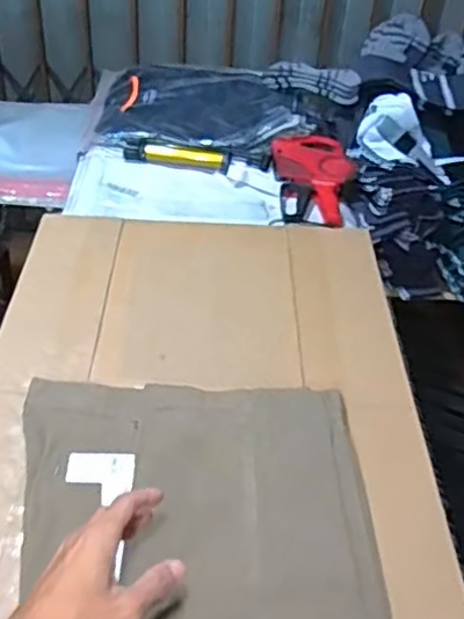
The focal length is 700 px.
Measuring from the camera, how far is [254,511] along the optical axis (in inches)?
26.85

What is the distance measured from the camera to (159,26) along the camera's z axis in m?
2.13

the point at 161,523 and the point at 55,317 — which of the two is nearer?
the point at 161,523

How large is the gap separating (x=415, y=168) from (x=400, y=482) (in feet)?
1.77

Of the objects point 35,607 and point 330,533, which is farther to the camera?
point 330,533

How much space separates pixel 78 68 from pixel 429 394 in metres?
1.56

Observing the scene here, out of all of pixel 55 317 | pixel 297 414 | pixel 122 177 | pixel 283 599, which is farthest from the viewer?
pixel 122 177

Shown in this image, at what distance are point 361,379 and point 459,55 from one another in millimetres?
818

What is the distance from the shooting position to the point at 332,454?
741 mm

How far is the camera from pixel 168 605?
24.24 inches

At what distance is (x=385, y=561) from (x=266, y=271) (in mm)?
449

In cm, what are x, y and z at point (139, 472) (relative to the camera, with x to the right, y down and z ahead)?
(-9.4, 16.5, 71.9)

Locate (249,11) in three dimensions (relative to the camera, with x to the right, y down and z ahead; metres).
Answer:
(0.057, -0.937, 2.130)

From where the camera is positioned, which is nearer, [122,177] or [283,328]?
[283,328]

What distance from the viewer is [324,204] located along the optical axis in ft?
3.61

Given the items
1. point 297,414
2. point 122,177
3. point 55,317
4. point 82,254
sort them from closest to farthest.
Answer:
point 297,414 → point 55,317 → point 82,254 → point 122,177

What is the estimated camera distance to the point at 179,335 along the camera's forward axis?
0.89 metres

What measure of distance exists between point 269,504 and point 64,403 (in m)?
0.25

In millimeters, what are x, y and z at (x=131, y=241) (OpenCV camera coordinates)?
(-150, -101, 1030)

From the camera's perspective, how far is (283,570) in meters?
0.65

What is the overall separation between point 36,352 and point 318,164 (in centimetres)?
57.1

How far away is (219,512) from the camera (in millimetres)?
681

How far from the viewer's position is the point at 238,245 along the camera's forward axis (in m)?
1.05
